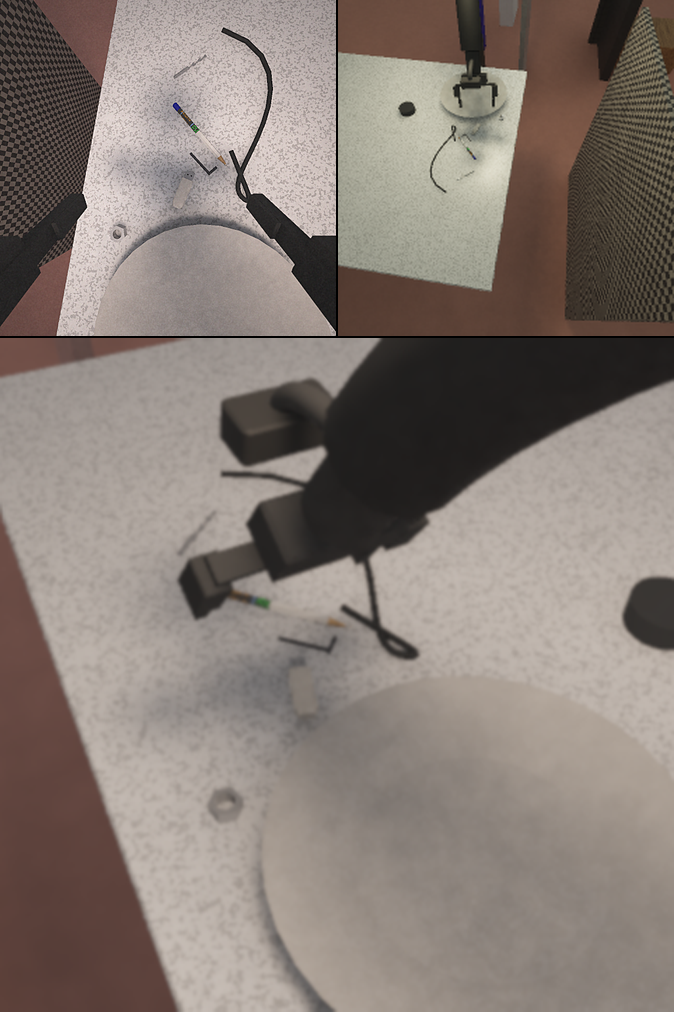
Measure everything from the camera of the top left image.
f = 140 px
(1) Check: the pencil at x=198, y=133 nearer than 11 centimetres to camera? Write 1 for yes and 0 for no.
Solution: 0
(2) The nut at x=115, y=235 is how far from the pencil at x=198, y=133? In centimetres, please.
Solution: 18.6 centimetres
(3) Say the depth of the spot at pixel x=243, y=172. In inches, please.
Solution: 7.5 inches
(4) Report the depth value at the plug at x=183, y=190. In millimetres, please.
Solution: 190 millimetres
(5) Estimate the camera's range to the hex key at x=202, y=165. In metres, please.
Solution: 0.199 metres
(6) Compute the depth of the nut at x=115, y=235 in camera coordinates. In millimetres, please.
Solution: 192 millimetres
